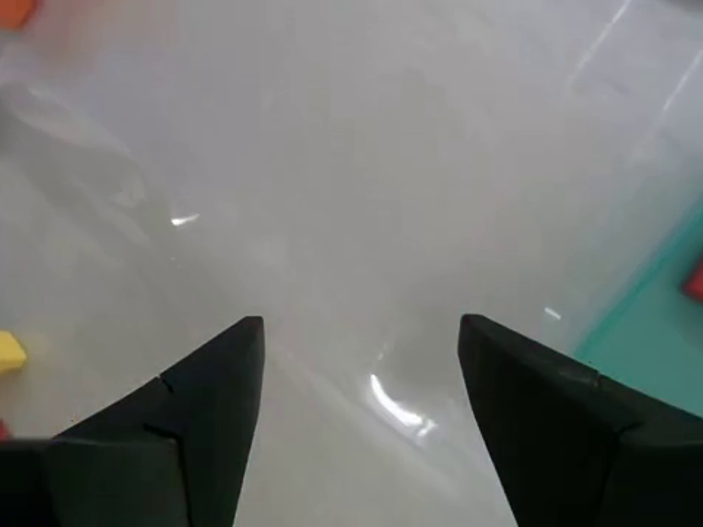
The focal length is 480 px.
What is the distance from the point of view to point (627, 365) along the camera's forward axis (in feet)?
0.801

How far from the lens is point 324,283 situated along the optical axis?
0.292 m

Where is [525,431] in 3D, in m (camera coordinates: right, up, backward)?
(0.029, -0.028, -0.081)

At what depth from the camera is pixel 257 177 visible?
313mm

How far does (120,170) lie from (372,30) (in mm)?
206

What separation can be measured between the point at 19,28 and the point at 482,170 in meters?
0.409

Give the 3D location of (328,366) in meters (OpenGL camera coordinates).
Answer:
(-0.014, -0.062, -0.284)

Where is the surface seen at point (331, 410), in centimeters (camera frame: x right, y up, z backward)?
(-1.2, -8.7, -28.0)

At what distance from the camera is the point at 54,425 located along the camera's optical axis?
327mm

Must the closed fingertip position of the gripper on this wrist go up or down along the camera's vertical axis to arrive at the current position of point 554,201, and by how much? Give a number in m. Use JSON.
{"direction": "up", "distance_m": 0.051}

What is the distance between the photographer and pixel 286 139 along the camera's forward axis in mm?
311

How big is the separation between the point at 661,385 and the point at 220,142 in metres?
0.296

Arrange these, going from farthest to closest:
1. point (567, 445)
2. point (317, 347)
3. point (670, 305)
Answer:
point (317, 347) > point (670, 305) > point (567, 445)

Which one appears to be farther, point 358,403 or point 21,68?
point 21,68

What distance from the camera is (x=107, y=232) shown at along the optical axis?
1.111 feet

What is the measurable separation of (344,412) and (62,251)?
9.67 inches

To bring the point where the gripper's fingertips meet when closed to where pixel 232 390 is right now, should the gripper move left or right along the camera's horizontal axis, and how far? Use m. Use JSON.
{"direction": "left", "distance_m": 0.025}

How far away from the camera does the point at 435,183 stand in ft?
0.927

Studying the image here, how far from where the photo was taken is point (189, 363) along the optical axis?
78 millimetres

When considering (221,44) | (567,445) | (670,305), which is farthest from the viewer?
(221,44)

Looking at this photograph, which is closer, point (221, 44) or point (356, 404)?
point (356, 404)

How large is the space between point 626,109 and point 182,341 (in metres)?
0.299

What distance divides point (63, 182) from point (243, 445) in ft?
1.152

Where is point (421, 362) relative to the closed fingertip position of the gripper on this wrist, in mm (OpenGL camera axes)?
(34, -39, -161)

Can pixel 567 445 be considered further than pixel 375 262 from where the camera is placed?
No

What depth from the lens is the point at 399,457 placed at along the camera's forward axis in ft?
0.875

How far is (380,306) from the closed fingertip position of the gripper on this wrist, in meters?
0.172
